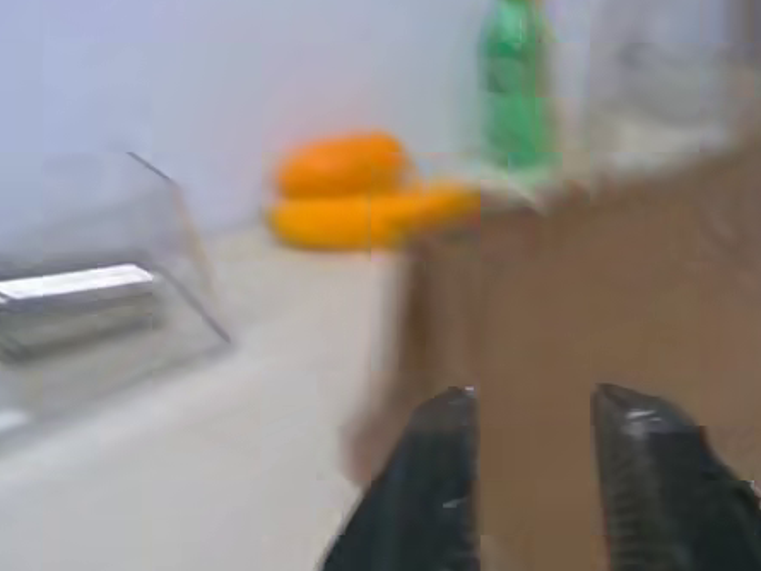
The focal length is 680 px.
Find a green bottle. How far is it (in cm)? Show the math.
Position in the image: (512, 45)
Opposite edges: (483, 73), (544, 68)
Size in the image = √((544 - 483)² + (73 - 68)²) = 61 px
Actual size ≈ 5.4 cm
Depth = focal length · actual size / size in the image = 680 · 5.4 / 61 = 60.2 cm
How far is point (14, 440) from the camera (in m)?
0.35
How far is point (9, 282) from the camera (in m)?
0.40
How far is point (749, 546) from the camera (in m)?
0.07
